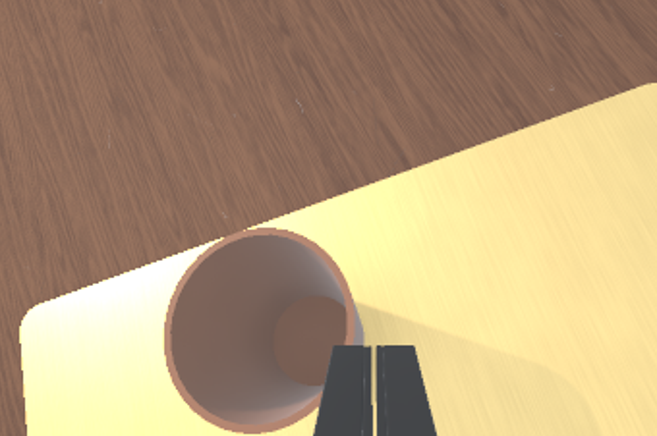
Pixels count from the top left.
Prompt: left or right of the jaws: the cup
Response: Left.

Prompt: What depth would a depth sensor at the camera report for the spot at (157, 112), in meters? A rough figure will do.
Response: Approximately 0.37 meters.

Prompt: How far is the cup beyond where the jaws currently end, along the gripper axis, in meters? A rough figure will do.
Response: Approximately 0.17 meters.

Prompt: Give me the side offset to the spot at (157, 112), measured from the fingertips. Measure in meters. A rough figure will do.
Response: 0.15 meters to the left.

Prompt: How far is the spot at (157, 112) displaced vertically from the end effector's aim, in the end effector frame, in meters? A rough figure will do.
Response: 0.03 meters up.

